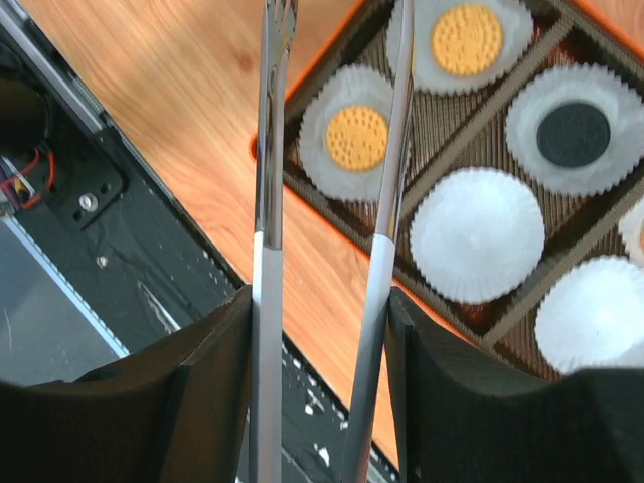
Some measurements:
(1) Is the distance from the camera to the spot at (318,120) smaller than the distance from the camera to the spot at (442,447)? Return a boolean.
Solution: false
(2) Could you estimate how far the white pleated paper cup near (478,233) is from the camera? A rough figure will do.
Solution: approx. 31 cm
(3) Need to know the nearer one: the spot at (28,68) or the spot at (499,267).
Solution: the spot at (499,267)
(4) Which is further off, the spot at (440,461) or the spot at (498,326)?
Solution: the spot at (498,326)
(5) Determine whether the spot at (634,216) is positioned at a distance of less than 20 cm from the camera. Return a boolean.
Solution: false
